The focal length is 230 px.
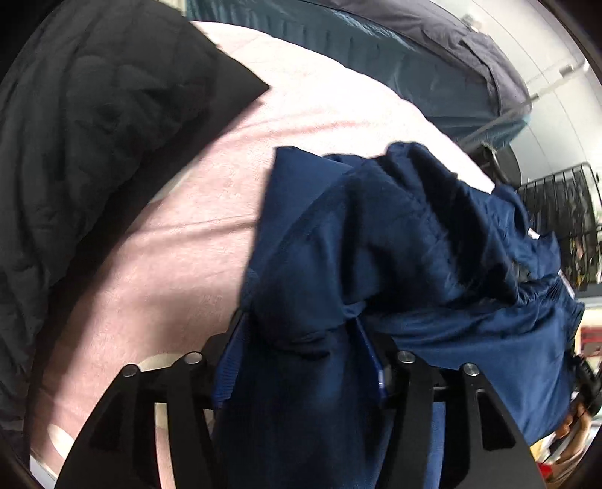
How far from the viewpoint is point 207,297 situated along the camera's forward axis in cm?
14.3

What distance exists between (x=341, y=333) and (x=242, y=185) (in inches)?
4.72

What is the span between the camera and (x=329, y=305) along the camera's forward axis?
9.3 centimetres

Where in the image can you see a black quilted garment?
(75,150)

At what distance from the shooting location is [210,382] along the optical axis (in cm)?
6.6

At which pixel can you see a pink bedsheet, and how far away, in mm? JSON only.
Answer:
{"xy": [187, 187], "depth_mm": 149}

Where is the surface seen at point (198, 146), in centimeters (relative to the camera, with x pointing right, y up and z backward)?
(-7.2, 7.4, -13.8)

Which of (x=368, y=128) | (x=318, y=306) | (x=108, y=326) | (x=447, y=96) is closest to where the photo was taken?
(x=318, y=306)

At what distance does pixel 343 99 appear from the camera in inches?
7.69

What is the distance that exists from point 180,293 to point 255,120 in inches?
5.80

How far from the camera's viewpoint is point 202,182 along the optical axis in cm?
15.2

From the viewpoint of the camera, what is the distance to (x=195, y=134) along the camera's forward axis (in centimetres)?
12.8

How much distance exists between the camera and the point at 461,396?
5.3 centimetres

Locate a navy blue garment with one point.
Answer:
(395, 245)

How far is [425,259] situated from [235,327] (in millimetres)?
87

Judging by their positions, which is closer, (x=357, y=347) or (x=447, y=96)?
(x=357, y=347)

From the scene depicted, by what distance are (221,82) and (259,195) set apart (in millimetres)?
92

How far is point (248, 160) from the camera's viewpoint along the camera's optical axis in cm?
16.2

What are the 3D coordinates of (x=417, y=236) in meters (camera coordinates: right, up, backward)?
(0.048, 0.007, -0.087)

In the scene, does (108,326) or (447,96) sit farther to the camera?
(447,96)
